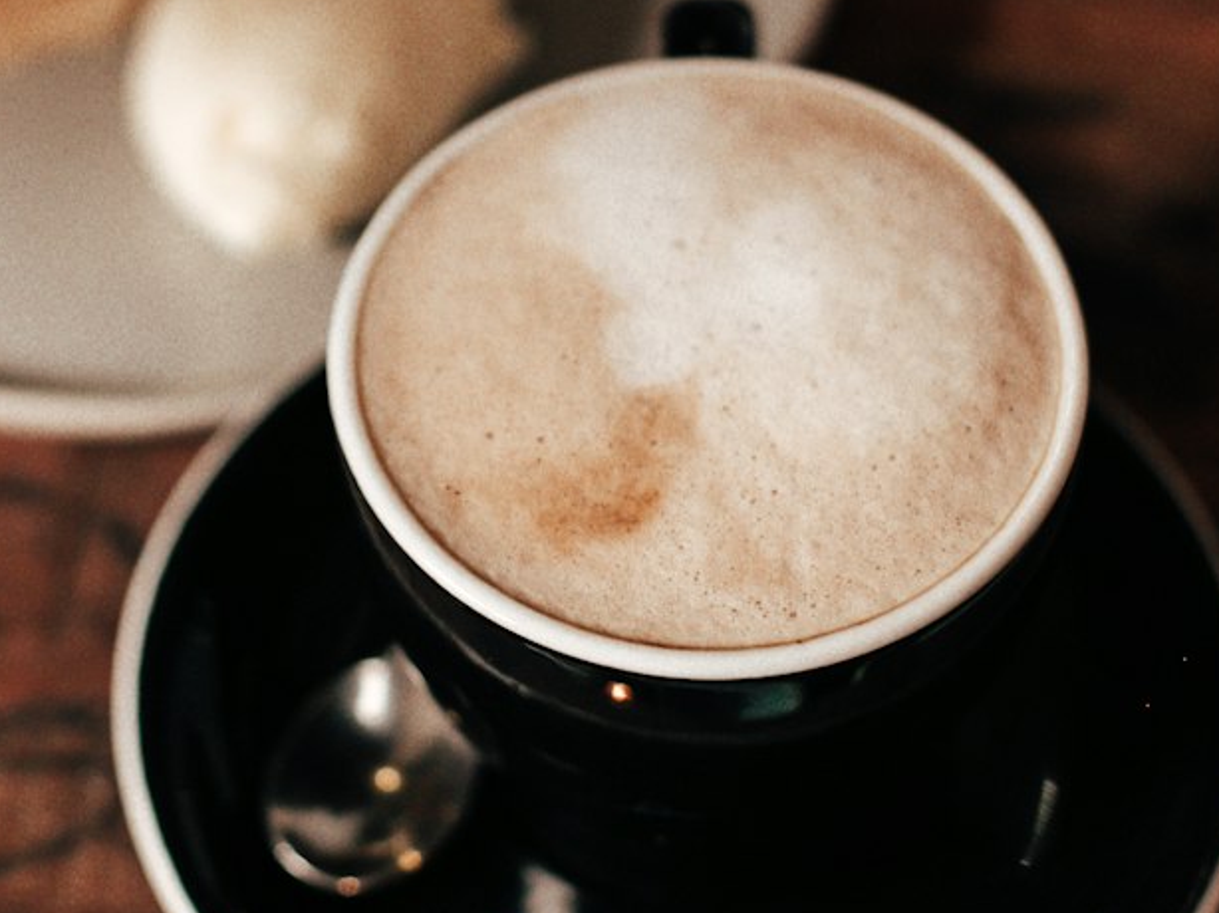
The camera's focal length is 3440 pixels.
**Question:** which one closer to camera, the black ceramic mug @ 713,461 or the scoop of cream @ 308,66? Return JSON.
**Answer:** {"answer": "black ceramic mug"}

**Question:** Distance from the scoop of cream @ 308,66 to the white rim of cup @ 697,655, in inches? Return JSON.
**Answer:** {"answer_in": 7.4}

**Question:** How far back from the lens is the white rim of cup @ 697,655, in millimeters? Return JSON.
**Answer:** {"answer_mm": 366}

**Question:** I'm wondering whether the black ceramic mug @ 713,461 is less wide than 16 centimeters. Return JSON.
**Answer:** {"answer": true}

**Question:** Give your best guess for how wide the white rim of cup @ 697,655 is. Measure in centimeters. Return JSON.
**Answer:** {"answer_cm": 8.1}

